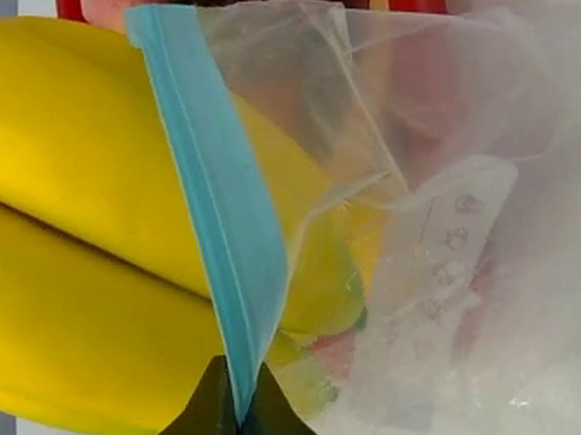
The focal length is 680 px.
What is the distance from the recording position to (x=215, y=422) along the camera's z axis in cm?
10.2

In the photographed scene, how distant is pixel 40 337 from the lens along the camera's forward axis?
0.130m

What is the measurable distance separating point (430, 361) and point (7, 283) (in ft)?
0.884

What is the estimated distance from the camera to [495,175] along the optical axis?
1.145 ft

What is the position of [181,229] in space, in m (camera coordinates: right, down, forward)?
(-0.023, 0.003, 0.142)

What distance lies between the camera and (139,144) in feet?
0.461

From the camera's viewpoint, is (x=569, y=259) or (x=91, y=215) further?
(x=569, y=259)

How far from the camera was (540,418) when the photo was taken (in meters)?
0.344

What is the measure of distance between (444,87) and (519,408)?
0.551ft

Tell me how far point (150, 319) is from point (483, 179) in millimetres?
246

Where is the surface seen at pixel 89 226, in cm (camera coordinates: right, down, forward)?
(-4.1, 0.2, 13.8)

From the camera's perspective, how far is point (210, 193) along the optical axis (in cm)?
12.3

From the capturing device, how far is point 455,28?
0.359 m

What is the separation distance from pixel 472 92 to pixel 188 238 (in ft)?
0.817

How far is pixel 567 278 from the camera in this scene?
0.342m

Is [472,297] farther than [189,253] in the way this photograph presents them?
Yes

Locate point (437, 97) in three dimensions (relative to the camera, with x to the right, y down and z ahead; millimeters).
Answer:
(73, -59, 352)

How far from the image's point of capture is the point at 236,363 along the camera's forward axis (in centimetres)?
11.7

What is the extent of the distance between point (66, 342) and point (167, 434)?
0.146 feet

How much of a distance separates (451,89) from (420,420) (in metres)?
0.173

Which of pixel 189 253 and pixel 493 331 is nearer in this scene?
pixel 189 253
